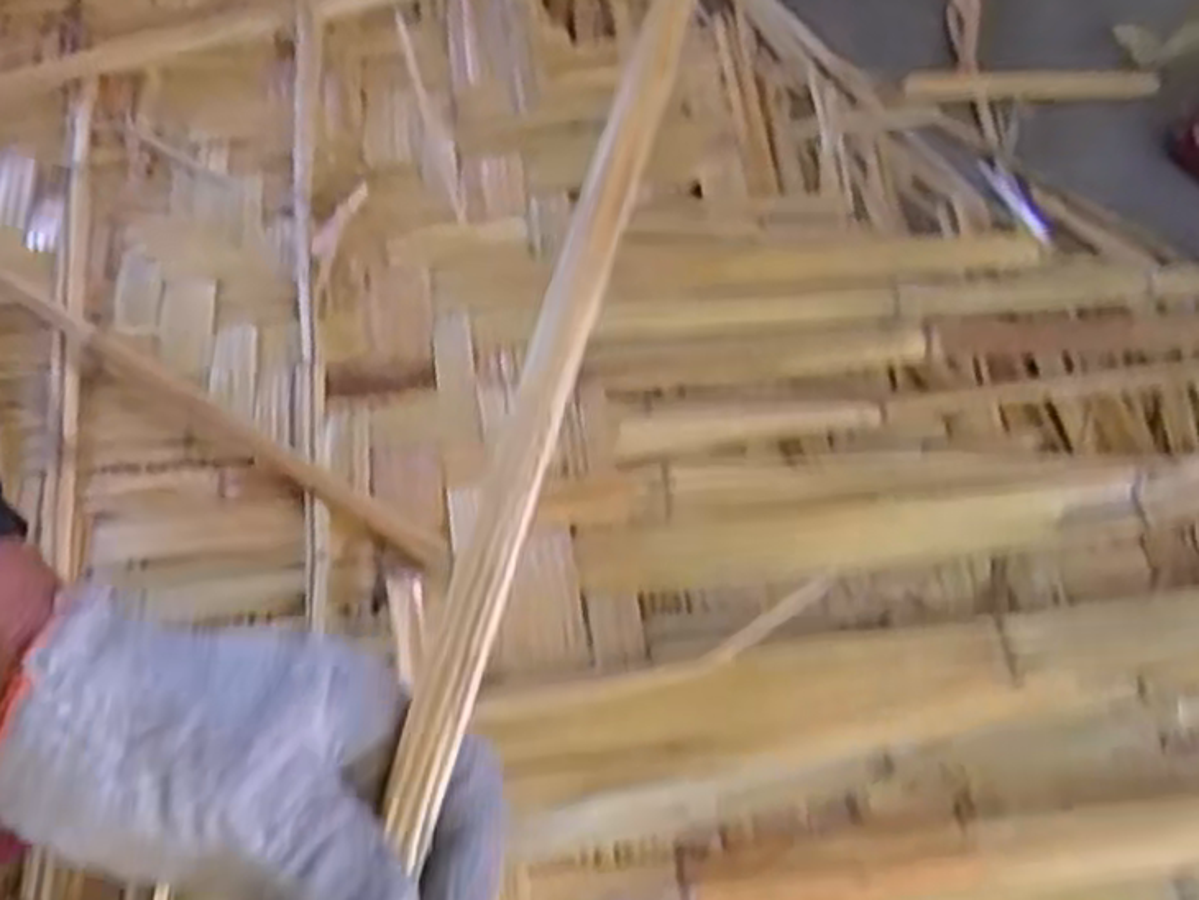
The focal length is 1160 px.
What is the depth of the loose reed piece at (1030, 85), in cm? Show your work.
Edge pixels: (902, 88), (1160, 83)
Actual size ≈ 14.6 cm
Apparent size = √((1160 − 902)² + (88 − 83)²) = 258 px
Depth = focal length × actual size / apparent size = 1160 × 14.6 / 258 = 65.6 cm
